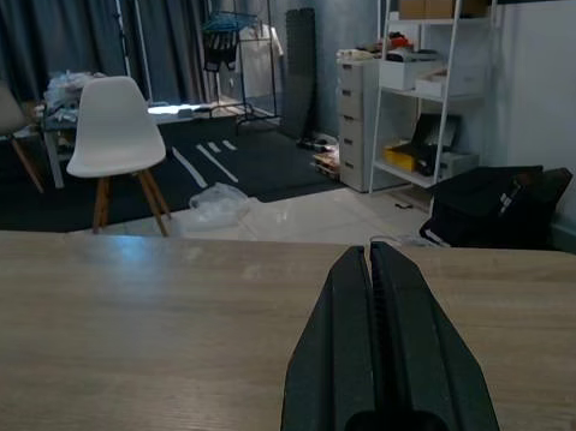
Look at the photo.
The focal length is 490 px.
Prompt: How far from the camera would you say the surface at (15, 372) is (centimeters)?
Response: 36cm

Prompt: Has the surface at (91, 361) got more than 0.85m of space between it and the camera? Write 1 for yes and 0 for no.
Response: 0

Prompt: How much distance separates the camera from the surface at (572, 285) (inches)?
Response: 17in

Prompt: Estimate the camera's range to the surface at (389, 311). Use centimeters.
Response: 8cm

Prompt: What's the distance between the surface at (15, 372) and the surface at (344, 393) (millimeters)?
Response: 364mm

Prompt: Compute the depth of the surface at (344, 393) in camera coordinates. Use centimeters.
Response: 7cm

